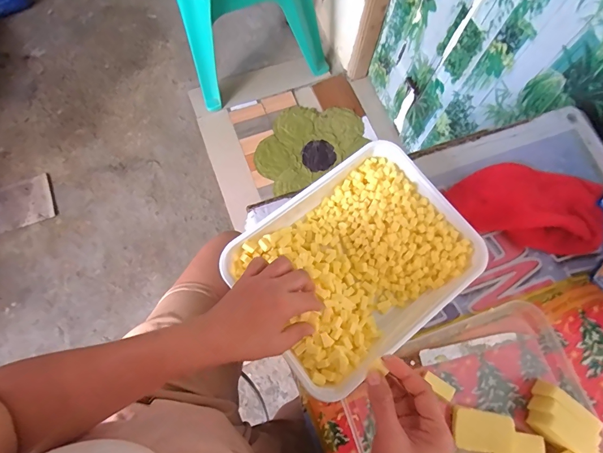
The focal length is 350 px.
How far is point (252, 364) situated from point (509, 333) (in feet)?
2.816

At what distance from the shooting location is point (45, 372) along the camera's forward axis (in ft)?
1.048

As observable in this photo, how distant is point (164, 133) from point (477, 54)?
1113 millimetres

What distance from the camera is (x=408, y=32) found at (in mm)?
1139

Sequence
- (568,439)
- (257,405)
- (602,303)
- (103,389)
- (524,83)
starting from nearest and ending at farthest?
(103,389)
(568,439)
(602,303)
(524,83)
(257,405)

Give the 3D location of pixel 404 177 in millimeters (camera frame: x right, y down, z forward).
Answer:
(148, -70, 505)

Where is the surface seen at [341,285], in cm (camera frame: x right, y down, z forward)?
(5.4, 8.0, 47.7)

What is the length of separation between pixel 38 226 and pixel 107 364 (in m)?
1.178

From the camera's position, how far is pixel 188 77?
1.479 meters

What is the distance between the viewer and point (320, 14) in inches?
59.35

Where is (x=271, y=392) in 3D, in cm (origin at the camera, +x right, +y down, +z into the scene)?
(-9.9, 54.2, 114.4)

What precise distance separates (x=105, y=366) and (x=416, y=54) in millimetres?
1204

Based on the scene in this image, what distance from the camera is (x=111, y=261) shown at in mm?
1214

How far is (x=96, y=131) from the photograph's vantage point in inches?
54.42

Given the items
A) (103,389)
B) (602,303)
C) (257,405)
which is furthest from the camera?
(257,405)

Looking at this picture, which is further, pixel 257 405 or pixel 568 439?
pixel 257 405

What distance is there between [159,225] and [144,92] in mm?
587

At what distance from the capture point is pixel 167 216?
4.260 feet

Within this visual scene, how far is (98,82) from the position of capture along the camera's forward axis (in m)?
1.403

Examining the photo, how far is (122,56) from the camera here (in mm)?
1474

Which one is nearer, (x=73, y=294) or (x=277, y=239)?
(x=277, y=239)

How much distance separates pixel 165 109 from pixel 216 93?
0.748 feet
